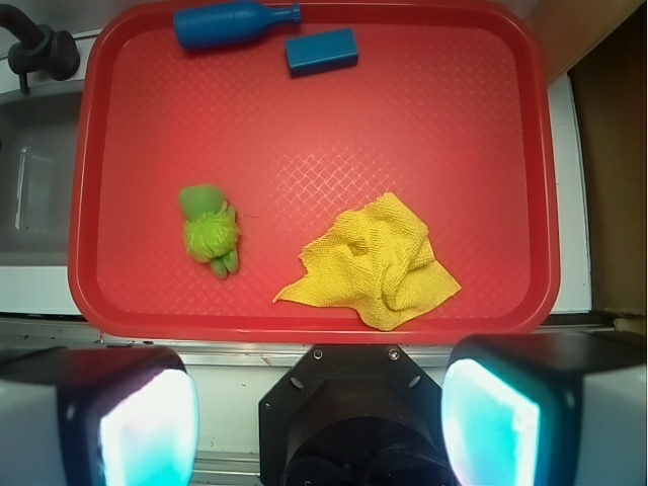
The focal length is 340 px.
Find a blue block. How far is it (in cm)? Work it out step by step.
Position in the image: (321, 52)
Edges: (286, 59), (356, 45)
Size in pixels = sqrt((356 - 286)^2 + (59 - 45)^2) = 71 px
Real size: about 6.4 cm
Depth = focal length * real size / size in pixels = 340 * 6.4 / 71 = 30.6 cm
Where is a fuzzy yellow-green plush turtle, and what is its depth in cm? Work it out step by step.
Position in the image: (210, 231)
Edges: (204, 185), (218, 278)
Size in pixels = sqrt((218 - 204)^2 + (278 - 185)^2) = 94 px
Real size: about 7.9 cm
Depth = focal length * real size / size in pixels = 340 * 7.9 / 94 = 28.6 cm
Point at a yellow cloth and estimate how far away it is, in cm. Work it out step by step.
Position in the image: (375, 265)
Edges: (309, 305), (428, 238)
Size in pixels = sqrt((428 - 309)^2 + (305 - 238)^2) = 137 px
Real size: about 11.1 cm
Depth = focal length * real size / size in pixels = 340 * 11.1 / 137 = 27.5 cm
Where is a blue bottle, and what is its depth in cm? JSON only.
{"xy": [235, 22], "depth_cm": 29.0}
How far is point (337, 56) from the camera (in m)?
0.293
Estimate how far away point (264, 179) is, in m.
0.297
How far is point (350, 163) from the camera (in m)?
0.295
